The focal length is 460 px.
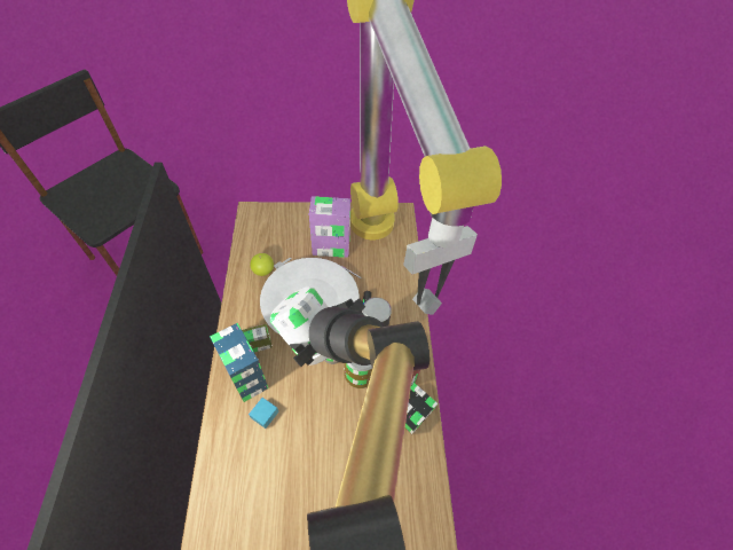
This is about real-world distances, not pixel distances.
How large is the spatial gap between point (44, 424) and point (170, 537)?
3.150 feet

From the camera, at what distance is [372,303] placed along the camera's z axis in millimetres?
1045

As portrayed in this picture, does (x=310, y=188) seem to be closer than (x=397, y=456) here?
No

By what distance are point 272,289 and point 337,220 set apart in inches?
9.69

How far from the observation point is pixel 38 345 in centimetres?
205.5

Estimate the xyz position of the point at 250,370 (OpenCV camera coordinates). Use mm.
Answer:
(-236, 195, 929)

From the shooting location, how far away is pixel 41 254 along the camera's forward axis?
7.649ft

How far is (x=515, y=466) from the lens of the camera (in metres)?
1.850

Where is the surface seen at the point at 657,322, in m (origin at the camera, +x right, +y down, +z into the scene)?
(1.445, 0.236, 2.265)

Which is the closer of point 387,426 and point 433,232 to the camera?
point 387,426

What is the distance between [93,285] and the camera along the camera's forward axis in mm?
2242

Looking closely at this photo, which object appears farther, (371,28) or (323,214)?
(323,214)

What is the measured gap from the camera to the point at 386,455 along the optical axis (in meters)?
0.361

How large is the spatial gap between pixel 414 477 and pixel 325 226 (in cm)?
61.7

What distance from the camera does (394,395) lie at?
16.60 inches

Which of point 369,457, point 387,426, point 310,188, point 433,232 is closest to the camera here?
point 369,457

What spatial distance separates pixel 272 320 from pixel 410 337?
0.305 metres

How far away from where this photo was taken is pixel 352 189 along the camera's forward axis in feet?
4.096

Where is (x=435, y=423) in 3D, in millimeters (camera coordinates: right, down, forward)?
(154, 331, 1019)

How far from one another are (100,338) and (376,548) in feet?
2.828

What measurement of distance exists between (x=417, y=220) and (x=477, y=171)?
184.3 cm

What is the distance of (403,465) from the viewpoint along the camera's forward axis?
0.965 meters

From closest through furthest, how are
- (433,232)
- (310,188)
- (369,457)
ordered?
(369,457) < (433,232) < (310,188)
